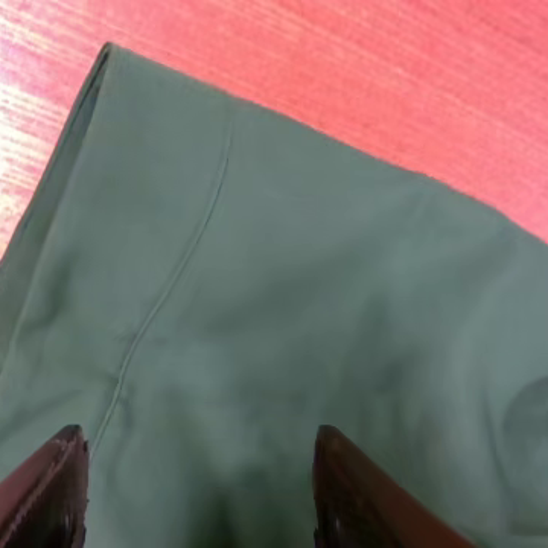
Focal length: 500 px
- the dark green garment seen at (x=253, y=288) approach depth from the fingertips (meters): 0.092
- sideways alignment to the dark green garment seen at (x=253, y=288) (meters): right 0.019
